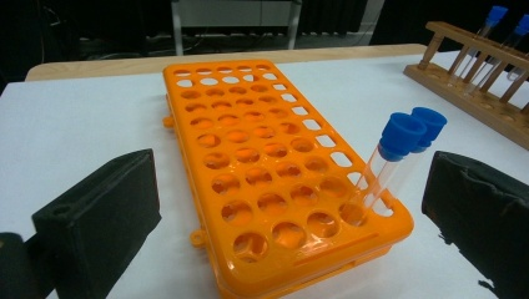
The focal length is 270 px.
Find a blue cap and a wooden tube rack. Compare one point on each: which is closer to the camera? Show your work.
Blue cap: at (404, 130), depth ≈ 11.6 cm
Wooden tube rack: at (489, 107), depth ≈ 37.8 cm
Compare the depths: 11.6 < 37.8
Closer to the camera: blue cap
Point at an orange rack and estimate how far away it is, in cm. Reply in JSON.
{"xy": [275, 167], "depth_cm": 18.9}
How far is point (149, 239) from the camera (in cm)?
18.9
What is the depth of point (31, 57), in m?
1.104
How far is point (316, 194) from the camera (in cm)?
17.4
